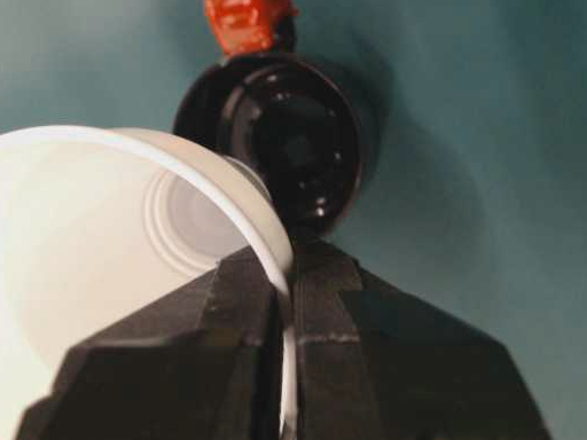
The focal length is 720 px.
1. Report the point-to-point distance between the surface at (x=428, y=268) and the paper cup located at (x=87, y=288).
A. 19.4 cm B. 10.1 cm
A
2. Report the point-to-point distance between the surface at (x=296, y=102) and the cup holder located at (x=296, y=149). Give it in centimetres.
2.0 cm
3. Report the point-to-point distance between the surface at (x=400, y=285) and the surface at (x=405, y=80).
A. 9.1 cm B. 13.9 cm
A
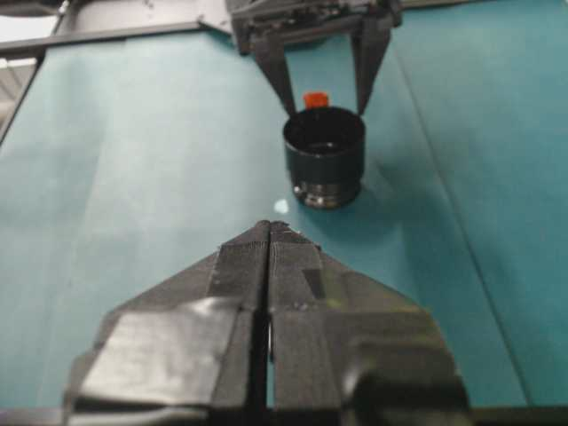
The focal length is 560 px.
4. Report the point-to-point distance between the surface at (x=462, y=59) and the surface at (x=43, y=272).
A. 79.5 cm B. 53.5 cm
B
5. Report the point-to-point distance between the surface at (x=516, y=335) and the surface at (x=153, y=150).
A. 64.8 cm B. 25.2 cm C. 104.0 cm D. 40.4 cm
D
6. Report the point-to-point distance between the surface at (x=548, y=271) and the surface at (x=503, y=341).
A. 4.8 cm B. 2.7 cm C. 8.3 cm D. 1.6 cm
C
